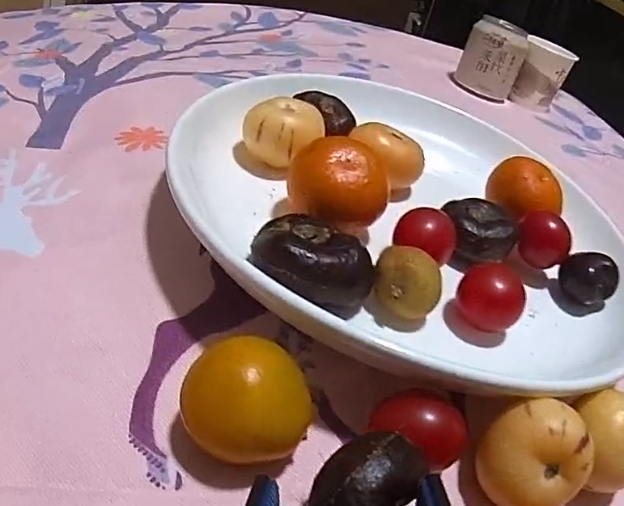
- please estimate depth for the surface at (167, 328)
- Approx. 17.7 centimeters.
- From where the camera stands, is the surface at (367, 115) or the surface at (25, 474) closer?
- The surface at (25, 474).
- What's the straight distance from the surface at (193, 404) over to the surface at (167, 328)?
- Approx. 5.3 centimeters.
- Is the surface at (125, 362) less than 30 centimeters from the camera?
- Yep.
